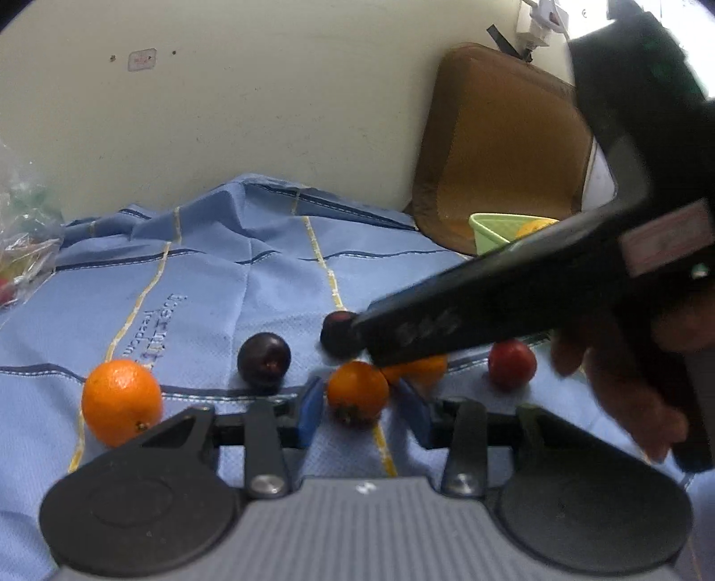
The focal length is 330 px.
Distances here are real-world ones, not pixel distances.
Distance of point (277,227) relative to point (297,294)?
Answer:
~12.7 cm
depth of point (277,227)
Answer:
~34.1 cm
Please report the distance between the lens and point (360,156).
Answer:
~39.1 cm
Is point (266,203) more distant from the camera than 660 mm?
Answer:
No
